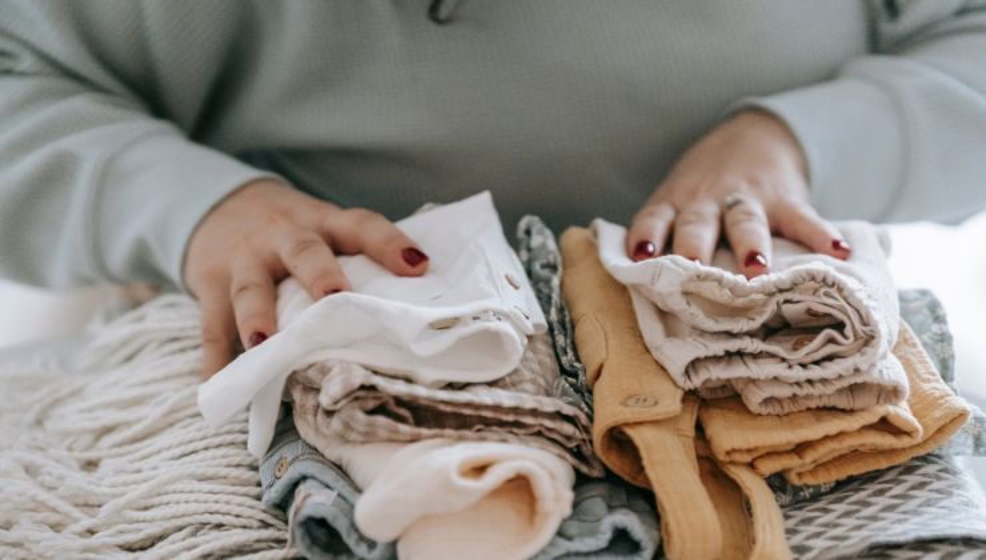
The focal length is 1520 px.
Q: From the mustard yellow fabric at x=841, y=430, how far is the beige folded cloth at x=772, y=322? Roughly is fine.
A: 6 centimetres
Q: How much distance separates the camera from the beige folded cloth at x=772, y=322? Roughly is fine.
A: 75 centimetres
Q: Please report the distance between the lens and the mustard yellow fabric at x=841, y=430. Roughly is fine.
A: 72 centimetres
